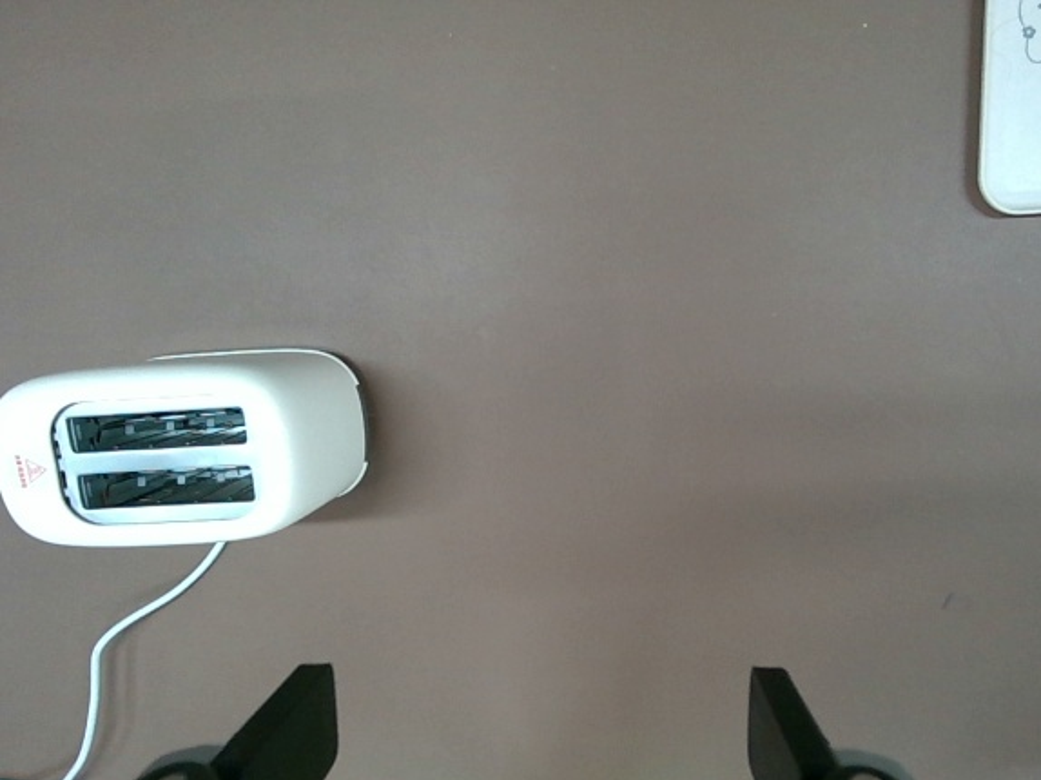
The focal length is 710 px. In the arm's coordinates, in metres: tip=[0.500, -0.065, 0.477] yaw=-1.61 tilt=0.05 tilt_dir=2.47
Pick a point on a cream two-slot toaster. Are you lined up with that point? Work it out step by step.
Cream two-slot toaster: at (184, 448)
Spot straight below the gripper: (592, 441)
Gap right in the picture ~ -0.294 m
Gap up in the picture ~ 0.017 m
Picture right, in the arm's axes = (cos(yaw), sin(yaw)) = (cos(-1.61), sin(-1.61)) = (-0.039, -0.999)
Picture up, in the arm's axes = (-sin(yaw), cos(yaw)) = (0.999, -0.039)
Move = gap right * picture right + gap up * picture up = -0.294 * (-0.039, -0.999) + 0.017 * (0.999, -0.039) = (0.028, 0.293) m
New position = tip + move = (0.500, -0.065) + (0.028, 0.293) = (0.528, 0.228) m
Length of the move = sqrt(0.028**2 + 0.293**2) = 0.294 m
Lined up (within 0.02 m)? 0.294 >= 0.02, so no
